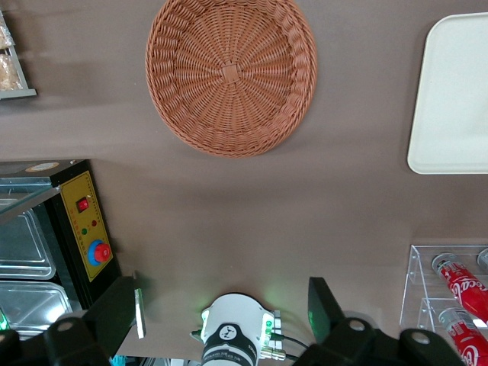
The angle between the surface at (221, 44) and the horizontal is 1°.
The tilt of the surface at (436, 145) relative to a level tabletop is 0°.
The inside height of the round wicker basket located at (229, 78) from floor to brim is 46 mm.
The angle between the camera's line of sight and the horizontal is 67°.
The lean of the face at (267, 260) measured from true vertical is 90°.
